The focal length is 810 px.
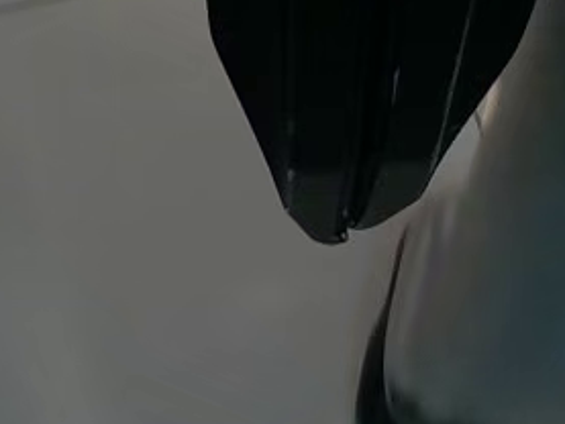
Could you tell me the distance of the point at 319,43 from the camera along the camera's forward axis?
7.4 centimetres

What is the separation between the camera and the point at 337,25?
73mm

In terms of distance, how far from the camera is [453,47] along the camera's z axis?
7.6 centimetres

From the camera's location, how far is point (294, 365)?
1.954 ft

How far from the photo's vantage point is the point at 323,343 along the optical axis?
0.600 metres

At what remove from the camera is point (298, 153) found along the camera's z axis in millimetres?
84

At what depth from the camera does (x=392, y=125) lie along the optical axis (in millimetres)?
81
